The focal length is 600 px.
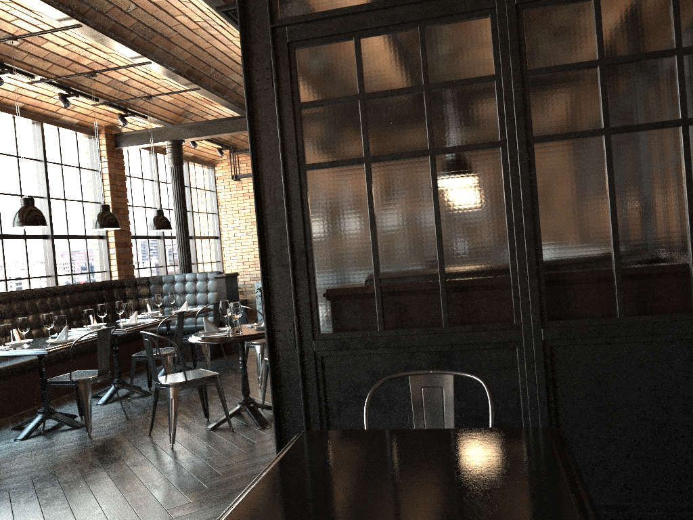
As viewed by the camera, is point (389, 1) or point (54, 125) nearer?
point (389, 1)

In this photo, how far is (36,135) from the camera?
8.14 meters

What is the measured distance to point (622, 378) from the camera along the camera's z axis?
2.66 metres

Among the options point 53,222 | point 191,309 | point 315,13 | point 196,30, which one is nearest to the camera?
point 315,13

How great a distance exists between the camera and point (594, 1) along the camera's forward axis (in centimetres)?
263

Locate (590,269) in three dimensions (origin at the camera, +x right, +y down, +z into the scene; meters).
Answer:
(1.09, 0.04, 2.68)

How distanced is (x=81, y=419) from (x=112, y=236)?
444 centimetres

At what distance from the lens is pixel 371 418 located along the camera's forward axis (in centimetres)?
292

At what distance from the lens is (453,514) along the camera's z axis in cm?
128

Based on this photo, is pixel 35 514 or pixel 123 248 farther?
pixel 123 248

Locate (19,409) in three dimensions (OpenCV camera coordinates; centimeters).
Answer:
(-328, 150, 602)

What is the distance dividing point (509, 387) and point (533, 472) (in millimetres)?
1335

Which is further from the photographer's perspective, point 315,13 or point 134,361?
point 134,361

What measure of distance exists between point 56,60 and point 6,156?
1.89m

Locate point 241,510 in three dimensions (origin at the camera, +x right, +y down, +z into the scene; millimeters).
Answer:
(-243, 583, 1397)

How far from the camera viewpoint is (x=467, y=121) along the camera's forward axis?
2.78 m

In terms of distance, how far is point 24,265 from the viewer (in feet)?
25.4

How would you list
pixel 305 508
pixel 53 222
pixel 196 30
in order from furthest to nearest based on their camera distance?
pixel 53 222
pixel 196 30
pixel 305 508

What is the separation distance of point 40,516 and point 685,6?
4.13m

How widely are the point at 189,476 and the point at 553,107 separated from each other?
3.02 m

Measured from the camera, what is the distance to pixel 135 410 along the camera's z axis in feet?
18.7

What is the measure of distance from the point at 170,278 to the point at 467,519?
810 cm

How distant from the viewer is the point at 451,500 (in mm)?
1355
